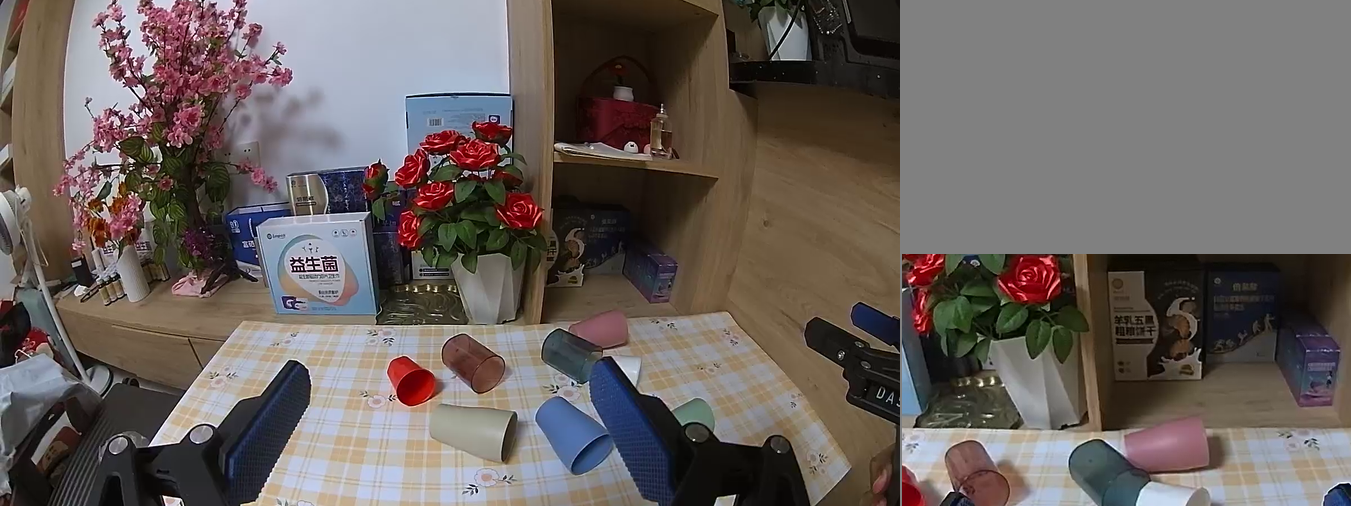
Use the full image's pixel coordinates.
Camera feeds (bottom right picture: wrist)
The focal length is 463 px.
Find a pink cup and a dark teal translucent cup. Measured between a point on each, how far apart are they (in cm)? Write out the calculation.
Pink cup: pixel (1169, 443), depth ≈ 60.0 cm
Dark teal translucent cup: pixel (1108, 480), depth ≈ 52.6 cm
Offset in the image plane ≈ 8.0 cm
Depth offset = 60.0 − 52.6 = 7.4 cm
Straight-line distance = √(offset in the image plane² + depth offset²) = √(8.0² + 7.4²) = 10.9 cm
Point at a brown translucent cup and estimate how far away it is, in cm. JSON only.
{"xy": [977, 478], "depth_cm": 53.2}
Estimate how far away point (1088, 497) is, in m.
0.59
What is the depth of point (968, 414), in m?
0.83
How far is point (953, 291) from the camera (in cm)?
56.9
